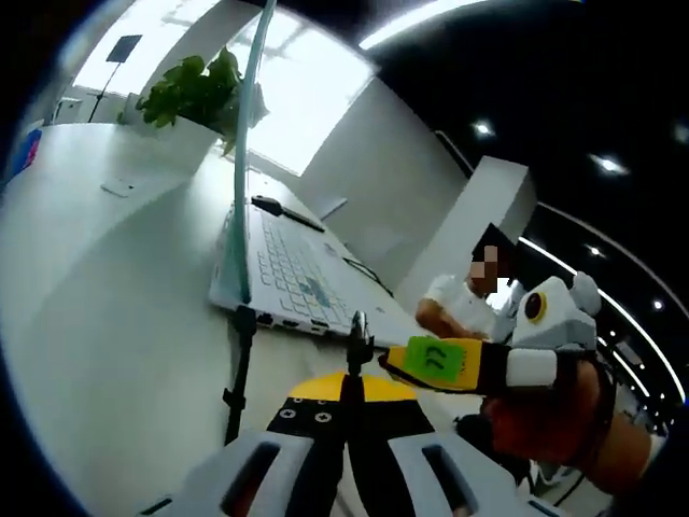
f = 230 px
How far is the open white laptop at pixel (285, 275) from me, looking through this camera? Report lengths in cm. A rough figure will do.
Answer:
25
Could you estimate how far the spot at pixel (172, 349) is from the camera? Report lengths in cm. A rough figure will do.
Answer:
10
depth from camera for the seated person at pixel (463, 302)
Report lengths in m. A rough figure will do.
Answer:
1.10
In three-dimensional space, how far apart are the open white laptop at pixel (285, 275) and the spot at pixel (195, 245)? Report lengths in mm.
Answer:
118
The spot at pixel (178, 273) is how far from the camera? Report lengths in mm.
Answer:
164
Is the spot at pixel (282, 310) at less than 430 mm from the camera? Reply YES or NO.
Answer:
YES
